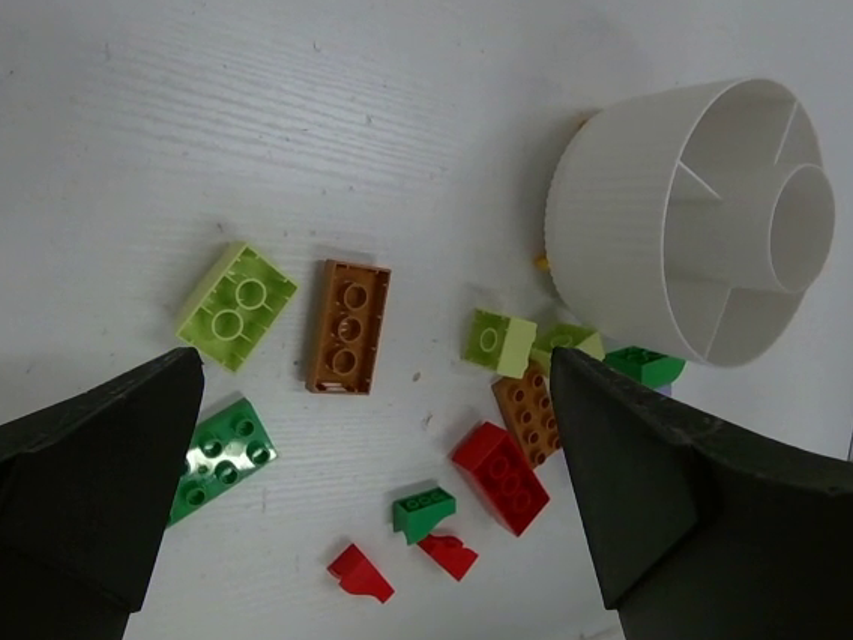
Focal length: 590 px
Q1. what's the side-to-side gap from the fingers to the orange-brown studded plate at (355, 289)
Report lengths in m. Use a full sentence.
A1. The horizontal offset in the image from the tool tip to the orange-brown studded plate at (355, 289) is 0.013 metres left.

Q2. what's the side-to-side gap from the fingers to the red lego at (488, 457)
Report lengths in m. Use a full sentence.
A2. The horizontal offset in the image from the tool tip to the red lego at (488, 457) is 0.059 metres right.

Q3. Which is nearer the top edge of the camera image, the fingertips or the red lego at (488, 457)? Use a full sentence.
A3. The fingertips are closer to the top edge than the red lego at (488, 457).

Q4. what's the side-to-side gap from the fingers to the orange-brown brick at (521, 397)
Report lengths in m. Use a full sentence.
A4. The horizontal offset in the image from the tool tip to the orange-brown brick at (521, 397) is 0.082 metres right.

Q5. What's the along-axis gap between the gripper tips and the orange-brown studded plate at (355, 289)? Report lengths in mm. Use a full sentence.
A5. In the pointing direction, the distance still to close between the jaws and the orange-brown studded plate at (355, 289) is 103 millimetres.

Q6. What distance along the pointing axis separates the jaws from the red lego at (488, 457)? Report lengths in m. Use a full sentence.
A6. Along the gripper's pointing direction, the red lego at (488, 457) lies ahead of the fingertips by 0.057 metres.

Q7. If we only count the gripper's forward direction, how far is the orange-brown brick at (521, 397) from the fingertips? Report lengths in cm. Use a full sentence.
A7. The gripper's remaining advance to be level with the orange-brown brick at (521, 397) is 9.1 centimetres.

